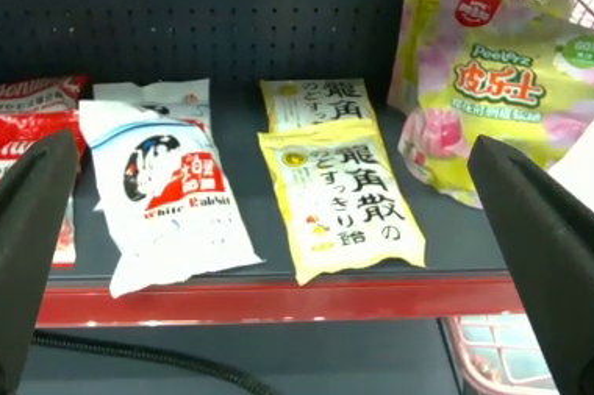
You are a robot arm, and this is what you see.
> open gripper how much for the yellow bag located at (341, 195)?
0.114 metres
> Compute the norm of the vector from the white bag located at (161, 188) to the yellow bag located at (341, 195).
0.168 metres
